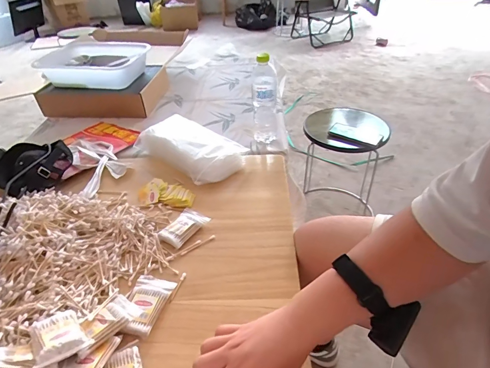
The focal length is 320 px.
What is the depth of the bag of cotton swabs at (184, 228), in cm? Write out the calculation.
Edges: (166, 242), (199, 213)
True size: about 8.8 cm
Size in pixels = sqrt((199 - 166)^2 + (242 - 213)^2) = 44 px
Distance from the camera = focal length * true size / size in pixels = 320 * 8.8 / 44 = 64.0 cm
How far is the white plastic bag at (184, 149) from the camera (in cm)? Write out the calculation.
Edges: (146, 128), (235, 172)
True size: about 25.7 cm
Size in pixels = sqrt((235 - 146)^2 + (172 - 128)^2) = 99 px
Distance from the camera = focal length * true size / size in pixels = 320 * 25.7 / 99 = 83.1 cm
